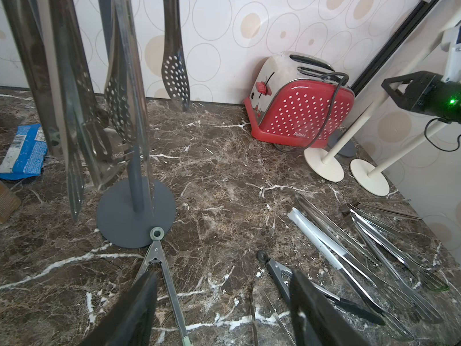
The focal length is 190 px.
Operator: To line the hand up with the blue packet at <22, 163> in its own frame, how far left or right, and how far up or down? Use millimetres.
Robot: Left 361 mm, down 55 mm
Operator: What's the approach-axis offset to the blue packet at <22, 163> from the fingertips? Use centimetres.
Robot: 25.5 cm
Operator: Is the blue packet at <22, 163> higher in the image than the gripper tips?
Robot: Yes
